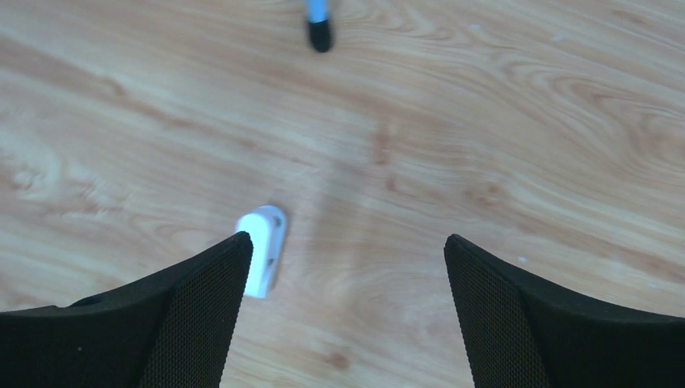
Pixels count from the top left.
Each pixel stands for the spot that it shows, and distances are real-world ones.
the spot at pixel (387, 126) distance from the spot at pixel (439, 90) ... 0.049 m
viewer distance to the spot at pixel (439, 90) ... 0.270 m
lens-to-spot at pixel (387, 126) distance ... 0.270 m
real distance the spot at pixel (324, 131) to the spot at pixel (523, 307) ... 0.211 m
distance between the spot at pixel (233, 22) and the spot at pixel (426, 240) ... 0.226 m
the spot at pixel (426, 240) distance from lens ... 0.269 m
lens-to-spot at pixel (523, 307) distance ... 0.083 m
